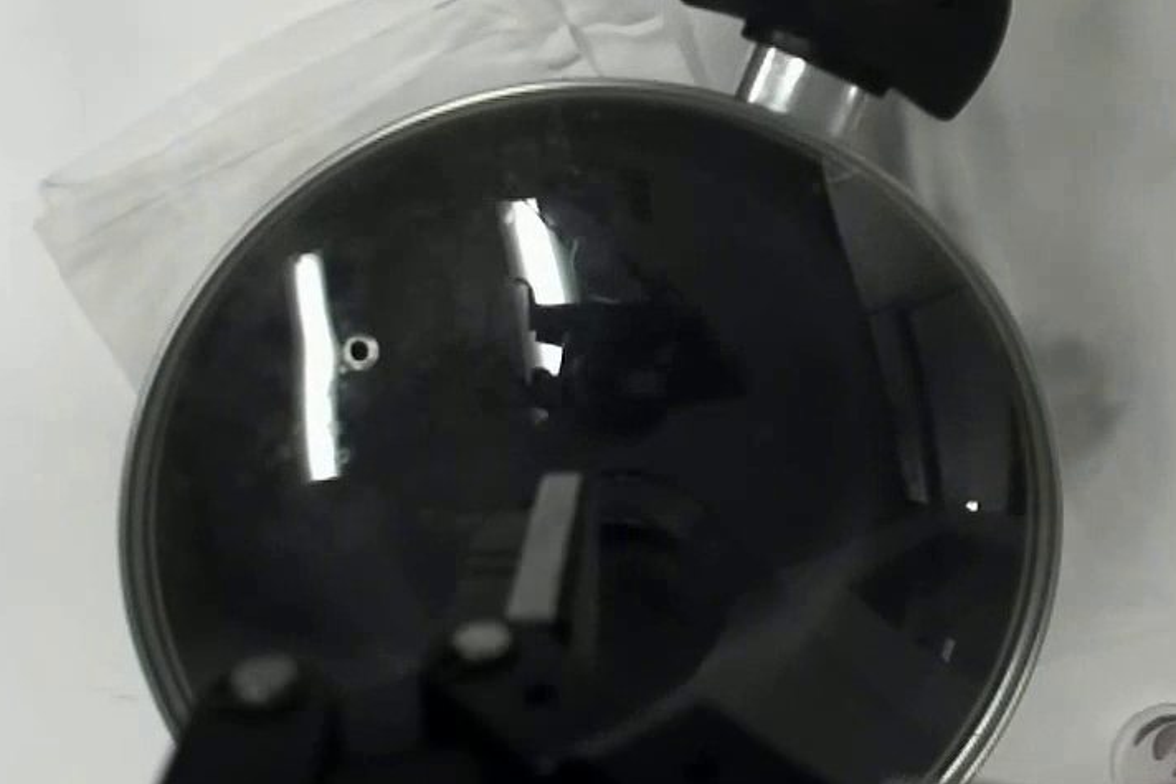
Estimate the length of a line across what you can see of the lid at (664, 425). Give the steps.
Actual span ≈ 23.1 cm
Edge pixels: (153, 382), (1050, 459)
Span in the image = √((1050 - 153)² + (459 - 382)²) = 900 px
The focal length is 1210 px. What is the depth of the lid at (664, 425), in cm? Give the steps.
Depth = focal length · actual span / span in the image = 1210 · 23.1 / 900 = 31.1 cm
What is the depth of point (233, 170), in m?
0.388
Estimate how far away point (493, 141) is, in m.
0.291
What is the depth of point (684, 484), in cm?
30.2
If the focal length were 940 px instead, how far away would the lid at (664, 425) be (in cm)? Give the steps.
Depth = focal length · actual span / span in the image = 940 · 23.1 / 900 = 24.1 cm
